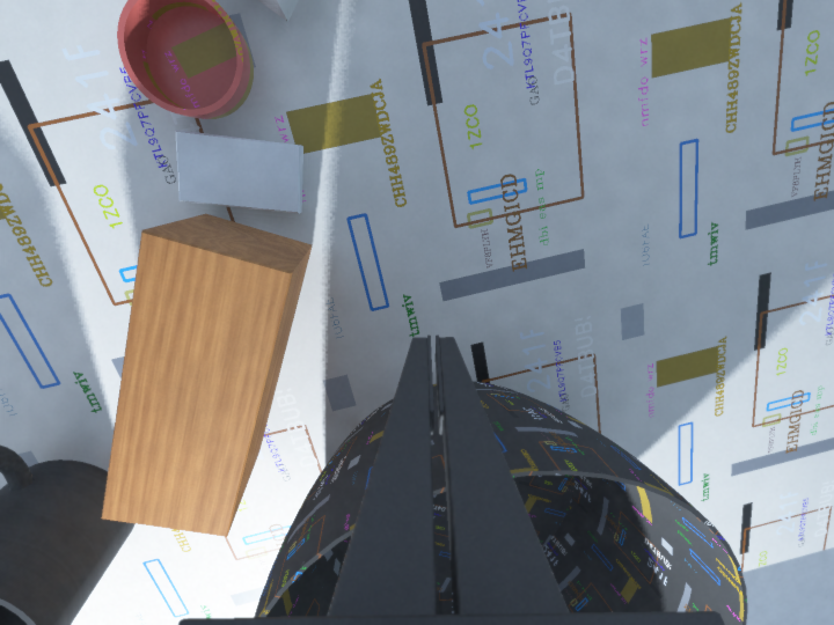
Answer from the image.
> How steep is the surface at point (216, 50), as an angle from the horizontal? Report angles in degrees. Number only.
0
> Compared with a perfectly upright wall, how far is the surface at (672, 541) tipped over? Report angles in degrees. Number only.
9
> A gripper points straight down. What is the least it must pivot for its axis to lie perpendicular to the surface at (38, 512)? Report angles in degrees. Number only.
90
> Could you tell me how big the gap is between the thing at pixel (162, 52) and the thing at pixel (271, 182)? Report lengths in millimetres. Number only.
6
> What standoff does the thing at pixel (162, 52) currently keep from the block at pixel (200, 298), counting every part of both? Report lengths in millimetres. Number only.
43
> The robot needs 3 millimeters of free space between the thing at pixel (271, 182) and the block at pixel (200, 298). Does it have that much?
Yes.
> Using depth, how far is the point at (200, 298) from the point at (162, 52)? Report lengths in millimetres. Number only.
116
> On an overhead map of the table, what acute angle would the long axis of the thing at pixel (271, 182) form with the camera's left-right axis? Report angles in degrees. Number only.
6
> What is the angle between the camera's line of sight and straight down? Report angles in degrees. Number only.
20
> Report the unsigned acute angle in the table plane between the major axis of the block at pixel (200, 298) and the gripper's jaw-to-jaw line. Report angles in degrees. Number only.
71
